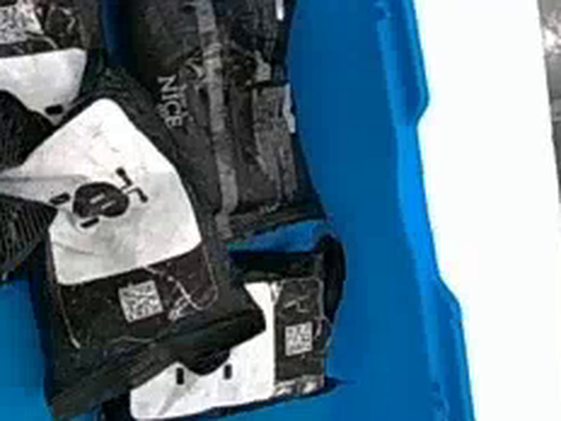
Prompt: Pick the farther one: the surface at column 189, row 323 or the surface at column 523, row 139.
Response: The surface at column 523, row 139

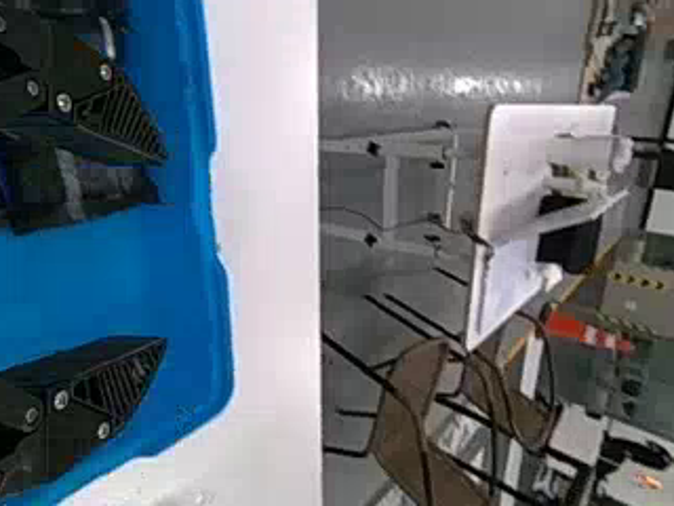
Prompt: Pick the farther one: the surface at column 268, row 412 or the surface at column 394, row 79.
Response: The surface at column 394, row 79

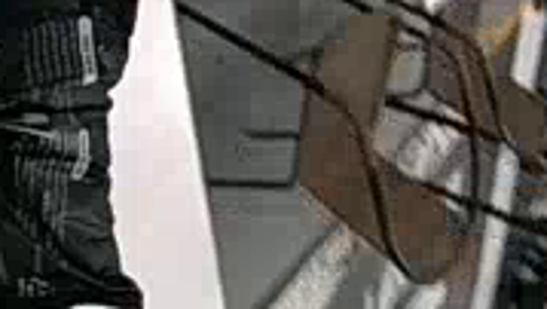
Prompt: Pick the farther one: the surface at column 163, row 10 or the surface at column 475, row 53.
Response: The surface at column 475, row 53

